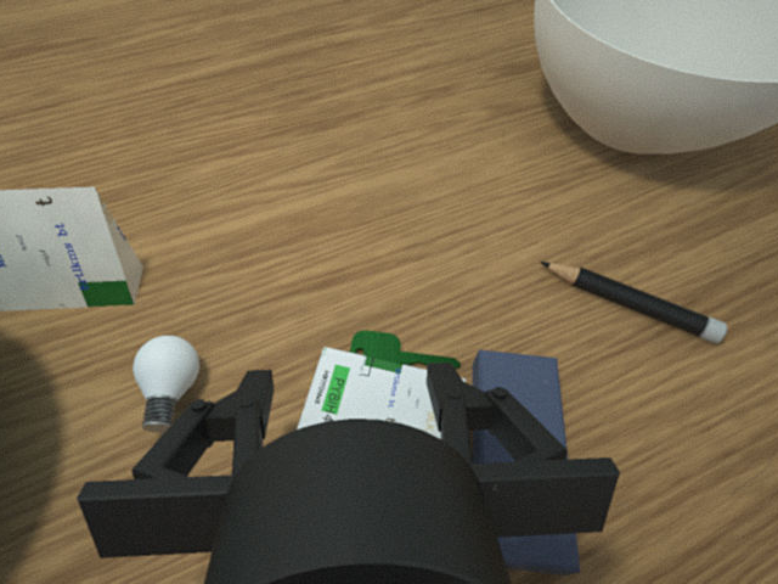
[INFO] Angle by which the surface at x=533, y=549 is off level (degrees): 0
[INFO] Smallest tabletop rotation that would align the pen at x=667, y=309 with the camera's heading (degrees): 67
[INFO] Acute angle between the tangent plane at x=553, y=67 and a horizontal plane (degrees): 68
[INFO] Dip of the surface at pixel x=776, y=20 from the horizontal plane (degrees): 72
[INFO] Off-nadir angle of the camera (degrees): 34
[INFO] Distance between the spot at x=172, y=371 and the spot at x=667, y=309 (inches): 9.0
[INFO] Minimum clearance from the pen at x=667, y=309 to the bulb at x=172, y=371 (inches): 6.9
